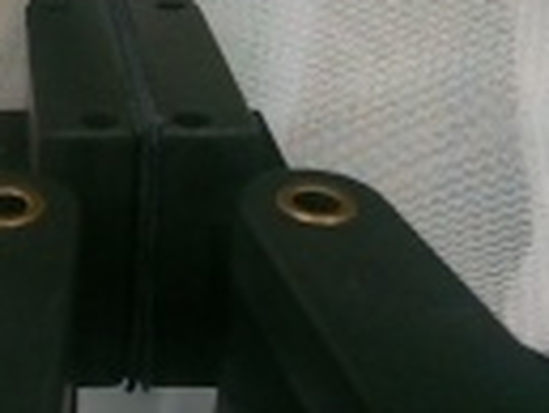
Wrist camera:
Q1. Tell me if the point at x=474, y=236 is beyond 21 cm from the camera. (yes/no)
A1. No

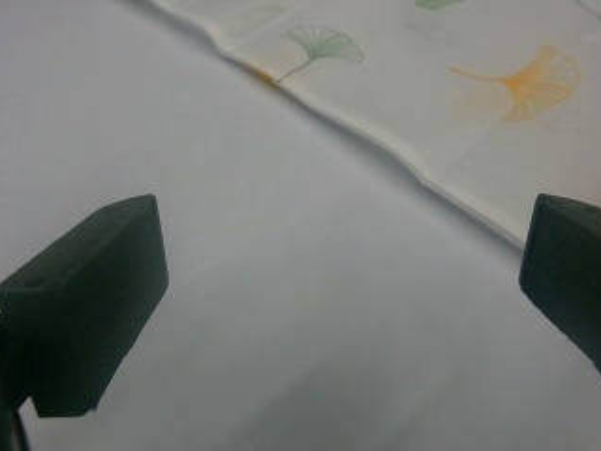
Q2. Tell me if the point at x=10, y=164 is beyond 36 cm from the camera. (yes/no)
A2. No

